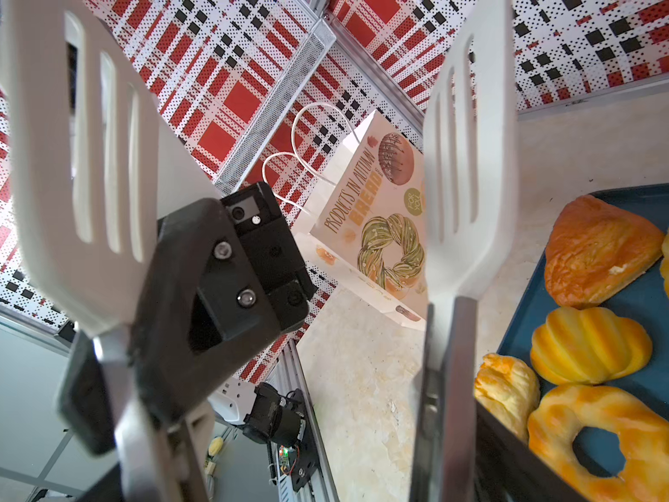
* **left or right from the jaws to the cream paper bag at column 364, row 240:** Right.
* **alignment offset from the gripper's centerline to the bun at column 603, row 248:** Right: 29.6 centimetres, then down: 4.6 centimetres.
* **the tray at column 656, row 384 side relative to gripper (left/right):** Right.
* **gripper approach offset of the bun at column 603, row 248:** 20.3 centimetres.
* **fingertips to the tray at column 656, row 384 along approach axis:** 10.3 centimetres.
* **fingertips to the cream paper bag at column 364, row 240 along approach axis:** 28.9 centimetres.
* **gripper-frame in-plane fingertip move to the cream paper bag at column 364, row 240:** Right: 6.0 centimetres, then down: 7.7 centimetres.
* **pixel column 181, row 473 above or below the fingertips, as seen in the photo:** Below.
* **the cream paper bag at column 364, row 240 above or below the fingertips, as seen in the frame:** Above.
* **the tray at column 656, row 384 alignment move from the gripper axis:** Right: 28.4 centimetres, then down: 11.7 centimetres.
